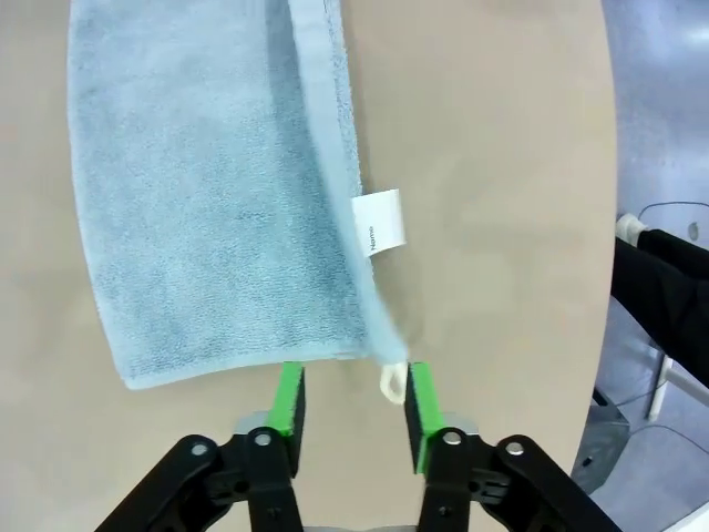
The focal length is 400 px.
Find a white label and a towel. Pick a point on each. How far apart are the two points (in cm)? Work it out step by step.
White label: pixel (378, 222), depth: about 21.5 cm
Towel: pixel (212, 188), depth: about 20.3 cm
Difference across the image: about 9.1 cm
Depth difference = 21.5 - 20.3 = 1.2 cm
Distance = sqrt(difference across the image^2 + depth difference^2) = sqrt(9.1^2 + 1.2^2) = 9.2 cm
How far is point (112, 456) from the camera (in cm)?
23.2
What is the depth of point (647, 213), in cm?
119.4
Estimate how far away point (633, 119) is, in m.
1.112
